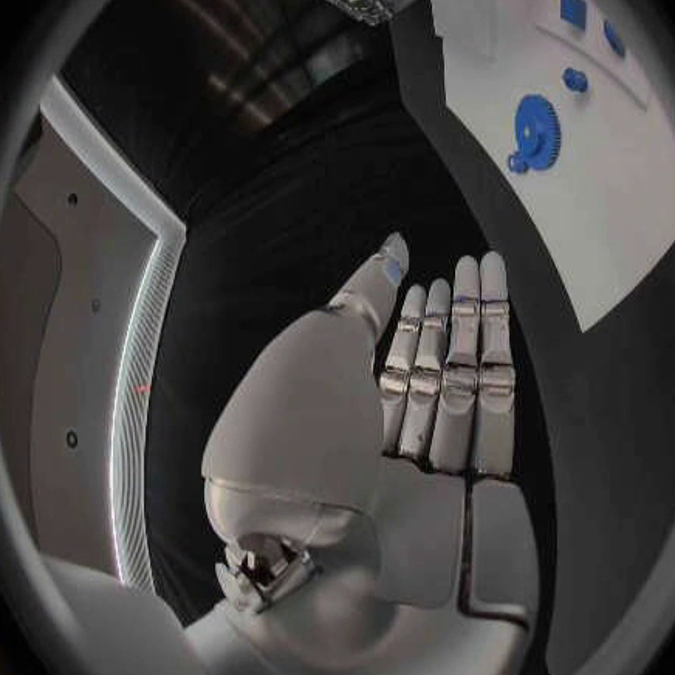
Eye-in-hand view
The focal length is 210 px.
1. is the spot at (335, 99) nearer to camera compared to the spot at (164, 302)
Yes
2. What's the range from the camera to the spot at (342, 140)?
About 110.2 cm
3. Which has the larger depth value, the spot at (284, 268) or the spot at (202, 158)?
The spot at (202, 158)
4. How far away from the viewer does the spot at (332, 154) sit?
About 109.5 cm
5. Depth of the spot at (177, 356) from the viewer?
About 117.4 cm
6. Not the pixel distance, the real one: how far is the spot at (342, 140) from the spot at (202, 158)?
About 117.9 cm
